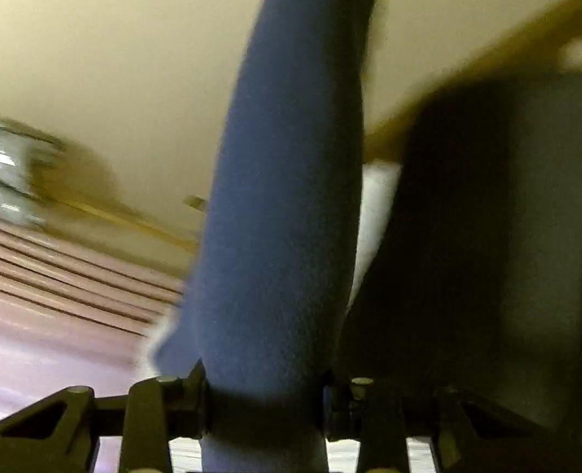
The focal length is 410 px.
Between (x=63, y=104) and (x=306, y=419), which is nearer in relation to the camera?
(x=306, y=419)

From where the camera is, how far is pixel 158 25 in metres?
1.041

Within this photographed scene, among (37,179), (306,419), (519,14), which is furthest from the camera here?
(37,179)

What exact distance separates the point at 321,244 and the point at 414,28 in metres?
1.246

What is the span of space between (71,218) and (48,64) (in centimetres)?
70.7

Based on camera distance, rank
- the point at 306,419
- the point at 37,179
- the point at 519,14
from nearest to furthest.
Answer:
the point at 306,419, the point at 519,14, the point at 37,179

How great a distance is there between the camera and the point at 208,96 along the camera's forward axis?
1274 mm

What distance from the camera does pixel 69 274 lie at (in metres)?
1.506

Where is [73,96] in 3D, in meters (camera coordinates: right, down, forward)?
(-0.733, -0.500, 1.206)

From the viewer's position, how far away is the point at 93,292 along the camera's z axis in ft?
5.126

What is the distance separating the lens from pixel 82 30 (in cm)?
100.4

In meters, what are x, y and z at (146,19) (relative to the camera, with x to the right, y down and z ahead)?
(-0.404, -0.641, 1.016)

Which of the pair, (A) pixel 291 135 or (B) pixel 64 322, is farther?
(B) pixel 64 322

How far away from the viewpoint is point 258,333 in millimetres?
120

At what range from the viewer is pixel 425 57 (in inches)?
47.25

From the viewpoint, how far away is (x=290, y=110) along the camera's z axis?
128 millimetres

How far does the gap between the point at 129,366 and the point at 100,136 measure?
0.962 m

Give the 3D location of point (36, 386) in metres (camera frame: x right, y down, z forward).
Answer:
(-1.007, 0.575, 1.313)

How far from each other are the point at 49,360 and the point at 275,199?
1652mm

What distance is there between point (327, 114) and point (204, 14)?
1.110 m

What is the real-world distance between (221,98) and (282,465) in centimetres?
129.8

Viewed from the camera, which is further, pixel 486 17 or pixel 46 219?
pixel 46 219

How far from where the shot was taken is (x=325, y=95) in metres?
0.129
